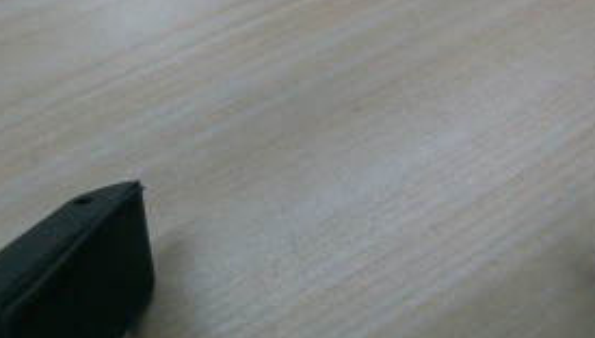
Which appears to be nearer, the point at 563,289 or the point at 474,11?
the point at 563,289

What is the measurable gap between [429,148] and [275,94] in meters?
0.042

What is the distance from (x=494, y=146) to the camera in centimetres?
11.2

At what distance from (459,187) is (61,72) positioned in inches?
4.21

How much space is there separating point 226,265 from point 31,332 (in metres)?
0.047

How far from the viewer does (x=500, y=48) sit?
4.89 inches

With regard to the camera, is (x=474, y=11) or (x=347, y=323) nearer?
(x=347, y=323)

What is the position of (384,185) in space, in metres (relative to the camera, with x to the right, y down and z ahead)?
(0.021, 0.004, 0.110)

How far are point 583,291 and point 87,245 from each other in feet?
0.320

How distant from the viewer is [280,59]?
12.7 centimetres

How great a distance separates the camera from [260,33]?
131mm

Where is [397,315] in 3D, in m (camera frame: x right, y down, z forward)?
(0.021, 0.031, 0.098)

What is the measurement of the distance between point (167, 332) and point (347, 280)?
0.039 metres

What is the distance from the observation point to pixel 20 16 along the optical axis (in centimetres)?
13.9

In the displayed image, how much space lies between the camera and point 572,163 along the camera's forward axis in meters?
0.109

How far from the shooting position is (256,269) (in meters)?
0.104

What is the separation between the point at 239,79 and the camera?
12.5cm

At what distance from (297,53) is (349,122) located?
2.6cm

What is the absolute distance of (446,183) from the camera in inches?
4.31

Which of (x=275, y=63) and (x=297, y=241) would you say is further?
(x=275, y=63)

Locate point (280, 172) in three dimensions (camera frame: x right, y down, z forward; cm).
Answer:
(-0.4, 0.1, 11.3)
